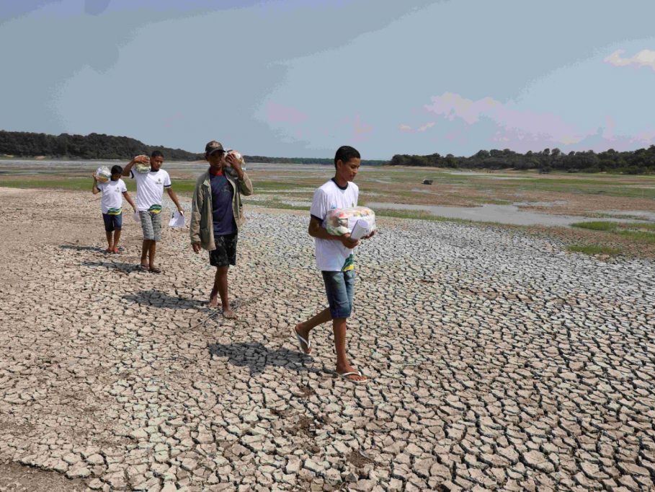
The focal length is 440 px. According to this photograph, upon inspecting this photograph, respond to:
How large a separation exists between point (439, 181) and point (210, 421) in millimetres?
59796

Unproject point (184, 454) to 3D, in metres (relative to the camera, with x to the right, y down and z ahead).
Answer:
(-1.27, 1.85, 3.90)

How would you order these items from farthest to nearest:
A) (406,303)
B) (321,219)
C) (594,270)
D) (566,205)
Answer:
(566,205)
(594,270)
(406,303)
(321,219)

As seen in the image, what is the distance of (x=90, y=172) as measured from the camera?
5853 centimetres

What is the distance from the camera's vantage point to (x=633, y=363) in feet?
19.3

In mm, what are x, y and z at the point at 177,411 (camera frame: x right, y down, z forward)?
(-1545, 1704, 4522)

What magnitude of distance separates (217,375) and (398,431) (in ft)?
7.42

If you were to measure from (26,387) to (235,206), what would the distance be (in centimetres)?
336

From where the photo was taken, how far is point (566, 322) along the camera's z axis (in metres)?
7.34

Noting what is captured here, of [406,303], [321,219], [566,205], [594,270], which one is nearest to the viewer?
[321,219]

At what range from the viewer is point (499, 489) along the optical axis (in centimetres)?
364

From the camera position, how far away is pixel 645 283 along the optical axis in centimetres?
999

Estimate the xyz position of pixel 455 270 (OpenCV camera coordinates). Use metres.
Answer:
(3.10, 0.60, 10.69)

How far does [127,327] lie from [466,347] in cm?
497

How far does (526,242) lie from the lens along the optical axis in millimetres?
15389

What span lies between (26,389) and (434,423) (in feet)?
14.3

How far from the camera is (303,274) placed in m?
9.81

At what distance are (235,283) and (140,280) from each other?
1.85m

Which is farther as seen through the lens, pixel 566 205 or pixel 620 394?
pixel 566 205

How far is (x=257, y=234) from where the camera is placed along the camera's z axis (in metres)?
14.5

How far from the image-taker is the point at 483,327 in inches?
279

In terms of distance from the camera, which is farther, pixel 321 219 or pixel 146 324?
pixel 146 324

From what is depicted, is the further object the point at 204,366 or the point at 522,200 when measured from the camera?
the point at 522,200
